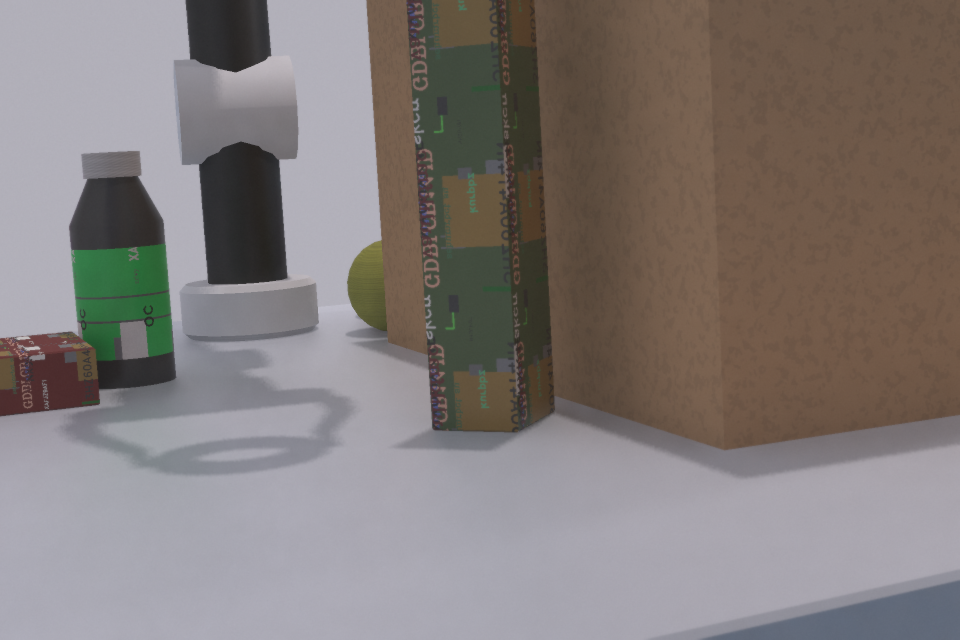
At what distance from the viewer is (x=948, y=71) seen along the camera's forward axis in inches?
21.44

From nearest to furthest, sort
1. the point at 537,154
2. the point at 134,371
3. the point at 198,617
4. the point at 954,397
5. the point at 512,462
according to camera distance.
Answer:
the point at 198,617 < the point at 512,462 < the point at 954,397 < the point at 537,154 < the point at 134,371

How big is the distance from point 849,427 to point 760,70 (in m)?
0.138

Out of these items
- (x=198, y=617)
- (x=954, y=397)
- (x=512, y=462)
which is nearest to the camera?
(x=198, y=617)

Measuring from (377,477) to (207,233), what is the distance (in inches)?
18.27

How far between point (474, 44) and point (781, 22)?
4.66 inches

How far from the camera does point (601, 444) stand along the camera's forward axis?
0.544 m

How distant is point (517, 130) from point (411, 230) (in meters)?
0.245

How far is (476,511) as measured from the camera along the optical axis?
45.4cm

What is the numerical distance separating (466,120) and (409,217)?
25.2cm

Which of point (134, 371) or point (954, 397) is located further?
point (134, 371)

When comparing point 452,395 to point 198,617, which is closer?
point 198,617

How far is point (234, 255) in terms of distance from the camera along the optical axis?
92.7cm

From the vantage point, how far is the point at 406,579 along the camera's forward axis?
1.265ft

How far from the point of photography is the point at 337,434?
0.592 m

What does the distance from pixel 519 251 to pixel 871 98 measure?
0.146 metres

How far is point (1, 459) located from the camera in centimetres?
57.9

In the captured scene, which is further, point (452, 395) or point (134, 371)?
point (134, 371)

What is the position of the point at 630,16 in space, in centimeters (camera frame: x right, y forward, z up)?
(5.8, 55.5, 11.7)

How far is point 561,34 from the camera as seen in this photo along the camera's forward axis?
61.2 cm

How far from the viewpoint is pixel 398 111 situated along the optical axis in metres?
0.814

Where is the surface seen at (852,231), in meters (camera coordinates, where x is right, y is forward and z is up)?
(0.138, 0.534, 0.033)

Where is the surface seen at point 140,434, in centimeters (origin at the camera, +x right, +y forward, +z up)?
(-14.5, 61.7, -4.9)
